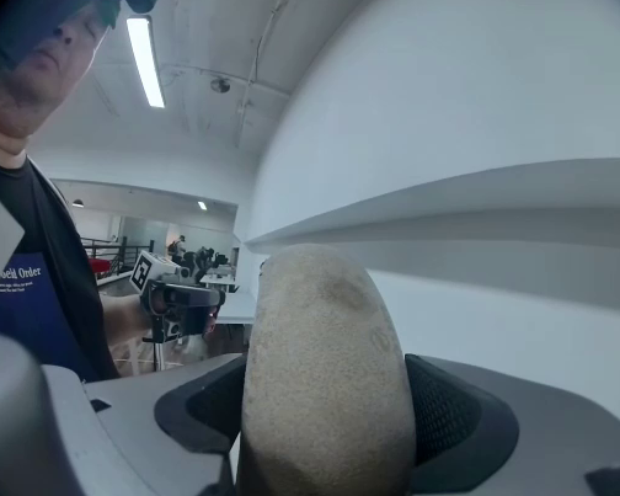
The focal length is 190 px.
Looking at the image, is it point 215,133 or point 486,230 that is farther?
point 215,133

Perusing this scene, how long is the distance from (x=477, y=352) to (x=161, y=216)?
9.77m

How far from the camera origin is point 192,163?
9.984 feet

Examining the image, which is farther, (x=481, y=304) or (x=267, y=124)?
(x=267, y=124)

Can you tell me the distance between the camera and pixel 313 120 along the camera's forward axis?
0.95m

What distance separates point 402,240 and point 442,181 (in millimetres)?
274

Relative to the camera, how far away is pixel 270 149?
226.9 cm

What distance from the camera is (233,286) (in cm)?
339.2

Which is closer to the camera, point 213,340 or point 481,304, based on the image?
point 481,304

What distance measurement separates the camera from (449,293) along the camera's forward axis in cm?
35.8

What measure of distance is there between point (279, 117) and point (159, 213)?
7.77 m

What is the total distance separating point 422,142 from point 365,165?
0.553 ft

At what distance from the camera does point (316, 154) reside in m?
0.79

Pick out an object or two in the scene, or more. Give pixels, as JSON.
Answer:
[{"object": "case", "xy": [321, 399]}]

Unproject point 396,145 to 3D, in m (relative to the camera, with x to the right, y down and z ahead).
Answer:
(0.190, -0.236, 0.371)

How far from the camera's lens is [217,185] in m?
3.21

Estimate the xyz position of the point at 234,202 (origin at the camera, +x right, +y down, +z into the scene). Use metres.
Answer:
(-1.388, -0.847, 3.314)

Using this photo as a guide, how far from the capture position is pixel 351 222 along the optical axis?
67.6 centimetres
